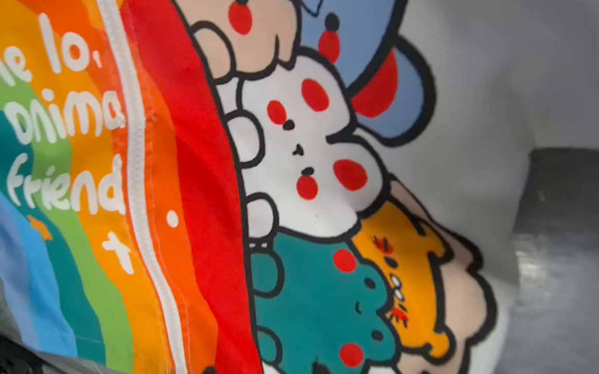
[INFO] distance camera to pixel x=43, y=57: 18 cm
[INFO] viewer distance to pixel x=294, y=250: 16 cm
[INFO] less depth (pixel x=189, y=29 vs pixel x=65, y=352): pixel x=189, y=29
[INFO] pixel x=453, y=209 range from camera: 13 cm
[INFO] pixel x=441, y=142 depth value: 13 cm
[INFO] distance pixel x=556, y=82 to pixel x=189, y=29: 13 cm
